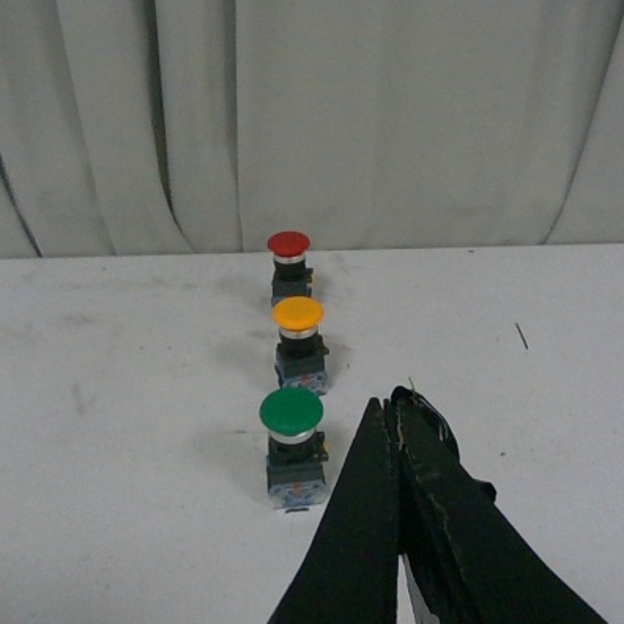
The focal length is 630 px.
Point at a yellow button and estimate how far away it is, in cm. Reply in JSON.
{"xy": [300, 312], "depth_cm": 45.6}
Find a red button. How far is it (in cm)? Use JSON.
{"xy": [289, 245], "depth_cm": 55.2}
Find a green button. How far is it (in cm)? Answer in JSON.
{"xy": [292, 410], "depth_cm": 39.0}
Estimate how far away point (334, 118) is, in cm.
58.9
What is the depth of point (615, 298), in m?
0.600
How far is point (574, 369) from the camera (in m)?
0.516
